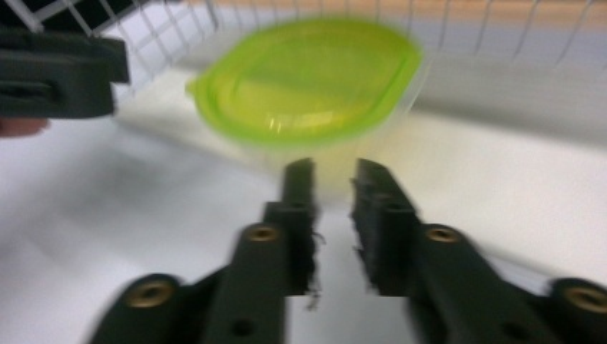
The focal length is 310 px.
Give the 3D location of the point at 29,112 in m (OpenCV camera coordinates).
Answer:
(-0.103, -0.022, 0.117)

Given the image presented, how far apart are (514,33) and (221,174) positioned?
0.262 meters

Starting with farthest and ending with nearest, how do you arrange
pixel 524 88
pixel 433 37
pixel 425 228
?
pixel 433 37 > pixel 524 88 > pixel 425 228

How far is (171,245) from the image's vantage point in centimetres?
19.2

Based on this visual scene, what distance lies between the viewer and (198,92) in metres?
0.148

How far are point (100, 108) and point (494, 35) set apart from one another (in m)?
0.290

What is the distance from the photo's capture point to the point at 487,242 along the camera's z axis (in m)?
0.144

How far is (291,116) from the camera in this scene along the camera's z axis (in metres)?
0.128

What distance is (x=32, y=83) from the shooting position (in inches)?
4.42

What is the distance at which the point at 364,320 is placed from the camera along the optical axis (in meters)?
0.146

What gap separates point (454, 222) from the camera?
152 mm

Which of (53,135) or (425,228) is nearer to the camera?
(425,228)

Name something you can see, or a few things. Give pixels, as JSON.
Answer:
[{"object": "green-lidded container", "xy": [308, 86]}]

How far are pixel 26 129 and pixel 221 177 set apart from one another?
0.360 feet

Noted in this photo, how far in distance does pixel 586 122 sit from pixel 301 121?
6.66 inches

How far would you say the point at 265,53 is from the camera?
0.564ft

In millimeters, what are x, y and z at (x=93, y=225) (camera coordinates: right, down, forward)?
(-145, 37, 214)

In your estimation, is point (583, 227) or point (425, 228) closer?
point (425, 228)
